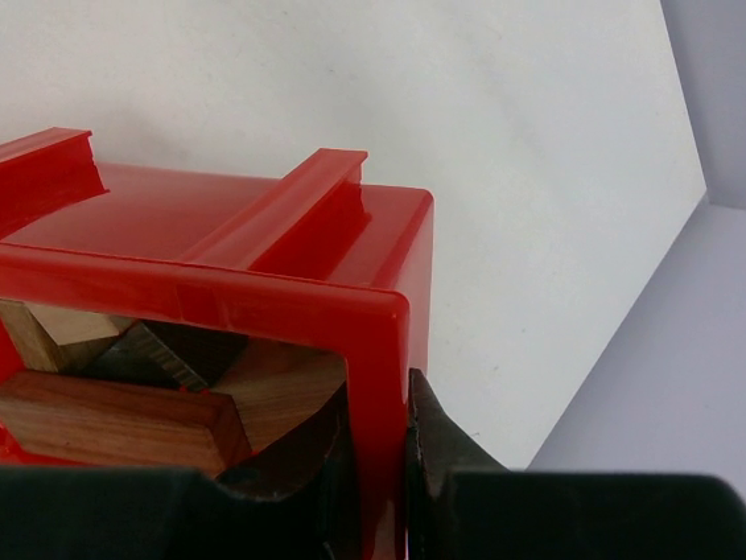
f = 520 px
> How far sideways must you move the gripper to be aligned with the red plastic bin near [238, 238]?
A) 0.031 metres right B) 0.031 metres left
B
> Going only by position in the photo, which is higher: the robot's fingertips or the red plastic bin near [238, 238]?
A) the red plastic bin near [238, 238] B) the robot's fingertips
A
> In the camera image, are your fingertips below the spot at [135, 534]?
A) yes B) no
B
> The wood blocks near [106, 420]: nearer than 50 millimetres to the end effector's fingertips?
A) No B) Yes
A
